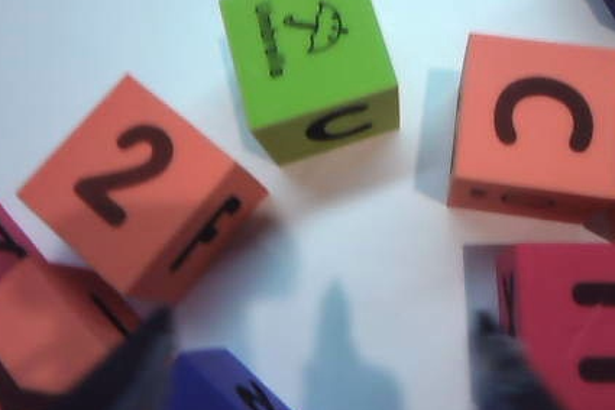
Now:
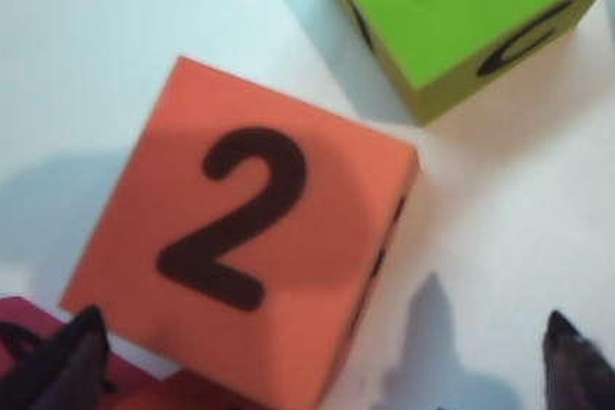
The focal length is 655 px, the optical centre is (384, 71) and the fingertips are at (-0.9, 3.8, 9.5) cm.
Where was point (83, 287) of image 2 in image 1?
[30, 189]
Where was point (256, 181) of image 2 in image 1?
[143, 156]
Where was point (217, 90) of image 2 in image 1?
[140, 99]
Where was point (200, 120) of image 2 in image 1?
[125, 114]
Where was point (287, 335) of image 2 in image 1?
[130, 245]
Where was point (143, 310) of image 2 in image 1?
[59, 211]
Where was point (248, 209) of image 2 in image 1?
[133, 170]
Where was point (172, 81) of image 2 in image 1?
[118, 88]
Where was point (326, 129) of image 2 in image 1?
[190, 139]
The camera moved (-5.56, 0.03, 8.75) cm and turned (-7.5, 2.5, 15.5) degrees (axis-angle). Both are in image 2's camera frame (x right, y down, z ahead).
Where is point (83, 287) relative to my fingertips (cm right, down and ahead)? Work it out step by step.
Match in image 1: (30, 189)
Lens distortion: small
Without the rotation = (30, 189) rotated by (7.5, -2.5, -15.5) degrees = (35, 198)
Disparity in y = 198 - 287 = -89 px
Pixels from centre = 198 - 71 = 127 px
Depth = (focal length · move down - pixels from centre · move ahead) / disparity = (655 · 0.03 - 127 · 8.75) / (-89) = (19.65 - 1111.25) / (-89) = -1091.6 / (-89) = 12.3 cm
Right of the camera = (x - centre x) · depth / focal length = (83 - 384) · 12.3 / 655 = -5.7 cm
Down from the camera = (y - centre y) · depth / focal length = (287 - 71) · 12.3 / 655 = 4.1 cm
Offset = (right, down, depth) - fingertips = (-5.7, 4.1, 12.3) - (-0.9, 3.8, 9.5) = (-4.8, 0.3, 2.8) cm
Between the fingers? no
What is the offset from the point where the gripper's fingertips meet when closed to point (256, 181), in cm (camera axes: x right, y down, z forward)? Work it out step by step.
Match in image 1: (143, 156)
Lens distortion: small
Without the rotation = (143, 156) rotated by (7.5, -2.5, -15.5) degrees = (134, 137)
Disparity in x = 134 - 256 = -122 px
Pixels from centre = 134 - 384 = -250 px
Depth = (focal length · move right - pixels from centre · move ahead) / disparity = (655 · (-5.56) - (-250) · 8.75) / (-122) = (-3641.8 - (-2187.5)) / (-122) = -1454.3 / (-122) = 11.9 cm
Right of the camera = (x - centre x) · depth / focal length = (256 - 384) · 11.9 / 655 = -2.3 cm
Down from the camera = (y - centre y) · depth / focal length = (181 - 71) · 11.9 / 655 = 2.0 cm
Offset = (right, down, depth) - fingertips = (-2.3, 2.0, 11.9) - (-0.9, 3.8, 9.5) = (-1.4, -1.8, 2.4) cm
Between the fingers? no
